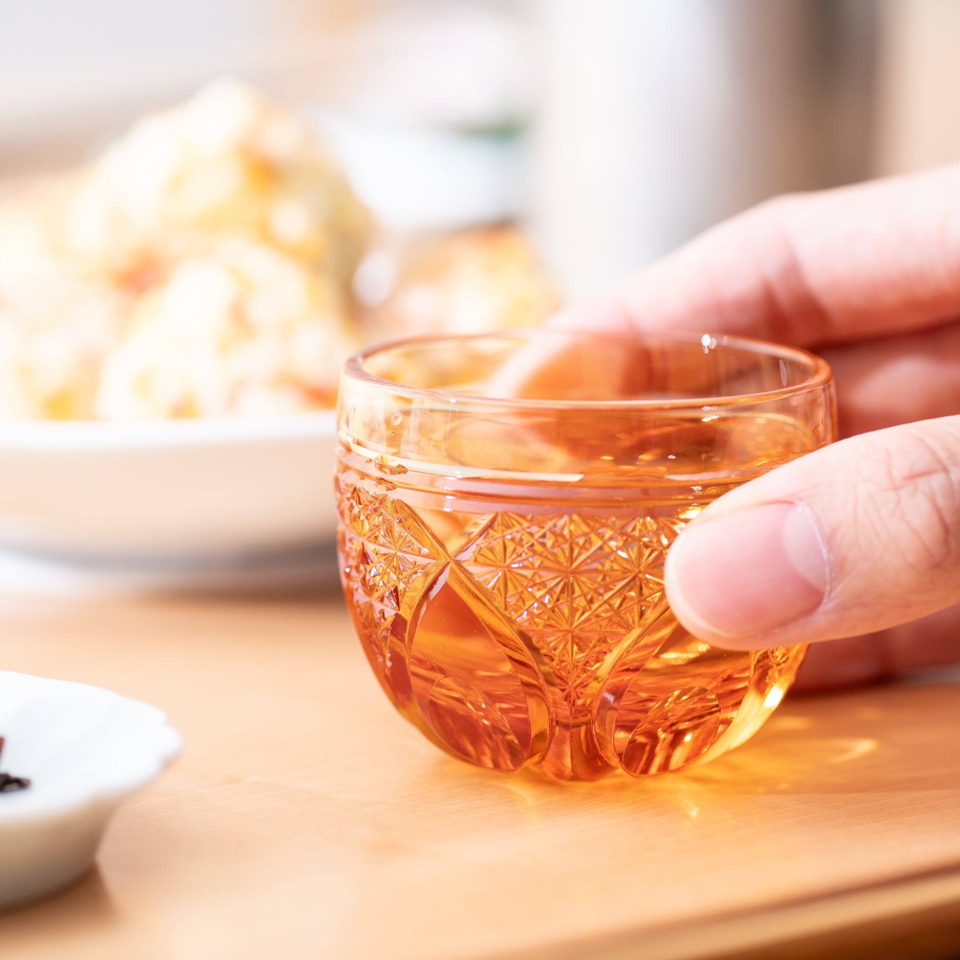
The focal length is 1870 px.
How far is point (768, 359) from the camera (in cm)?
22.7
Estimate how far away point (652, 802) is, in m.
0.204
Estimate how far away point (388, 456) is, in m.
0.203
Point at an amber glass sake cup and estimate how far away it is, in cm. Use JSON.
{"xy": [558, 536], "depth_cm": 19.4}
